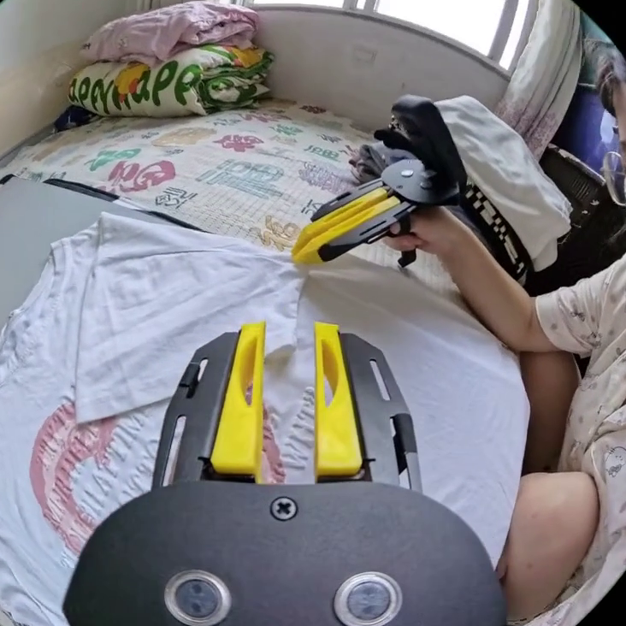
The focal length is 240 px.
Query: From the camera's point of view, is the spot at (105, 156) more than 53 in away?
[A] Yes
[B] No
Result: [B]
Query: Checking: how far is the spot at (276, 451) from my camera right now?
[A] 20 in
[B] 9 in
[C] 4 in
Result: [B]
Query: Tell me the distance from the camera to the spot at (442, 495).
[A] 15 in
[B] 6 in
[C] 23 in
[D] 10 in
Result: [D]
